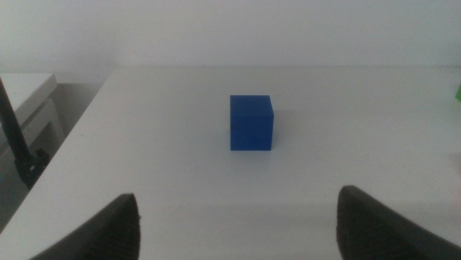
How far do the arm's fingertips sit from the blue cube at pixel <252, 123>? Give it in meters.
0.256
